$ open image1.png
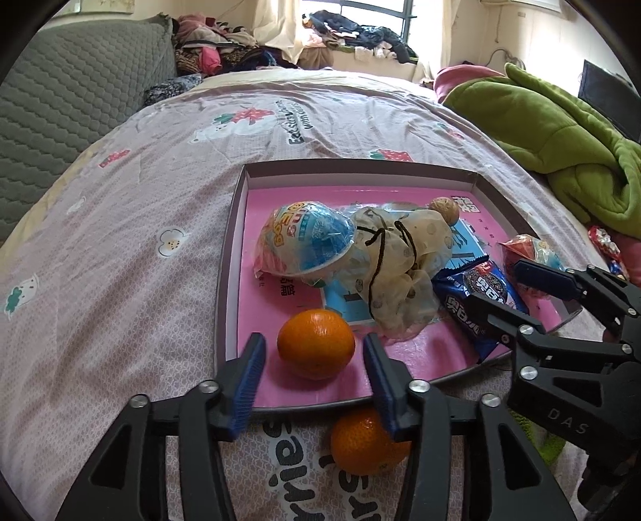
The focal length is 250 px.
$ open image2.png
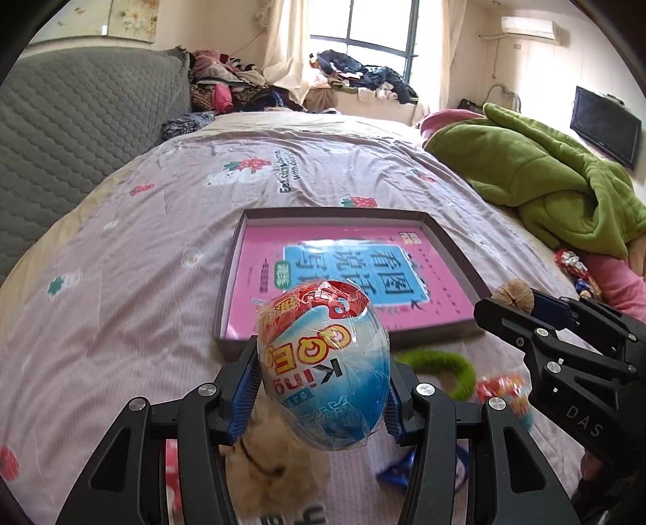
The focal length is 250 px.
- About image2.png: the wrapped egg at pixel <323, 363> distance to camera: 73 mm
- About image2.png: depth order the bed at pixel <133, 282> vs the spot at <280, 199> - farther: the spot at <280, 199>
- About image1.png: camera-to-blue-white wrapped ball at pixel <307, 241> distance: 134 mm
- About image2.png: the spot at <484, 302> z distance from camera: 120 mm
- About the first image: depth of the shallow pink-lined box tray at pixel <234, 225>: 181 mm
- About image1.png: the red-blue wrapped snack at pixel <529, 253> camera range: 143 mm
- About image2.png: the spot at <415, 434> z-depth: 62 mm
